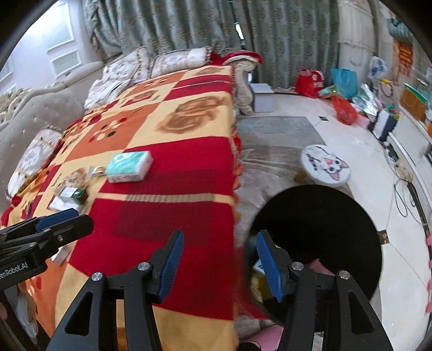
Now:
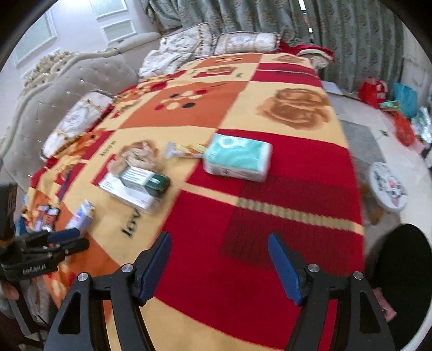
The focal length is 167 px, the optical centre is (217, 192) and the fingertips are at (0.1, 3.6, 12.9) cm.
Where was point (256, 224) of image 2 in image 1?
[135, 210]
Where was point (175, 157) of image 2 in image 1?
[94, 177]
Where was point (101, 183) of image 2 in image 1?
[50, 205]
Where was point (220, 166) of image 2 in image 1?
[114, 175]
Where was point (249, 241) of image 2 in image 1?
[130, 222]
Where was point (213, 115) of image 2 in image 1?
[124, 139]
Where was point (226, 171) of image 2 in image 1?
[119, 178]
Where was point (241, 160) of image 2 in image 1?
[125, 167]
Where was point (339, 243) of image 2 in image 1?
[198, 212]
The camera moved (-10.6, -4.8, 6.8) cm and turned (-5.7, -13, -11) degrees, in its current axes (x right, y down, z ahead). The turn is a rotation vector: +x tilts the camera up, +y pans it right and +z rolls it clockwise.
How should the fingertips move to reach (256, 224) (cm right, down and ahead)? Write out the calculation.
Match in image 1: (135, 210)
Lens distortion: too large to triangulate
Depth ≈ 16.7 cm
Right of the camera ≈ 4.1 cm
Down from the camera ≈ 3.4 cm
From the fingertips = (right, down, depth) − fingertips = (4.1, 3.4, 16.7) − (0.1, 3.6, 12.9) = (4.0, -0.2, 3.8) cm
Would the fingertips close on that exact spot? no
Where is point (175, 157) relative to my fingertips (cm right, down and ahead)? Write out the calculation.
Match in image 1: (94, 177)
Lens distortion: too large to triangulate
Depth ≈ 25.5 cm
Right of the camera ≈ -6.6 cm
Down from the camera ≈ -5.4 cm
From the fingertips = (right, down, depth) − fingertips = (-6.6, -5.4, 25.5) − (0.1, 3.6, 12.9) = (-6.7, -9.0, 12.6) cm
Would the fingertips close on that exact spot? no
